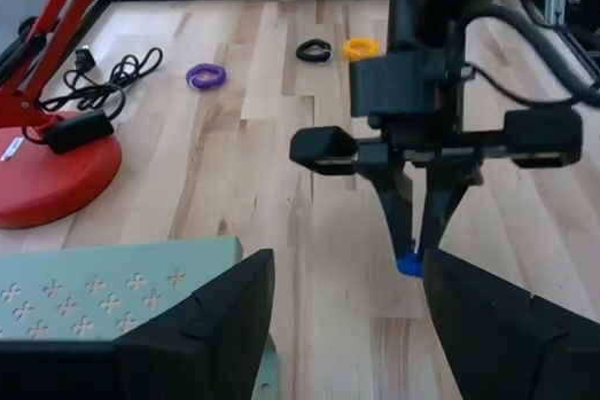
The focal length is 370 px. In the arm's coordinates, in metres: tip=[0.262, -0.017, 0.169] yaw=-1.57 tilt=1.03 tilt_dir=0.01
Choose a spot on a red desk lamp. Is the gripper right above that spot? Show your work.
Red desk lamp: at (22, 183)
Going straight down, the gripper lands at: (338, 395)
Gap right in the image ≈ -0.294 m
Gap up in the image ≈ 0.174 m
Image right, in the arm's axes = (cos(yaw), sin(yaw)) = (cos(-1.57), sin(-1.57)) = (0.001, -1.000)
Image up, in the arm's axes = (-sin(yaw), cos(yaw)) = (1.000, 0.001)
Move = gap right × image right + gap up × image up = -0.294 × (0.001, -1.000) + 0.174 × (1.000, 0.001) = (0.174, 0.294) m
New position = tip + move = (0.262, -0.017) + (0.174, 0.294) = (0.436, 0.277) m
Length of the move = √(0.174² + 0.294²) = 0.342 m
Lined up (within 0.02 m)? 0.342 ≥ 0.02, so no
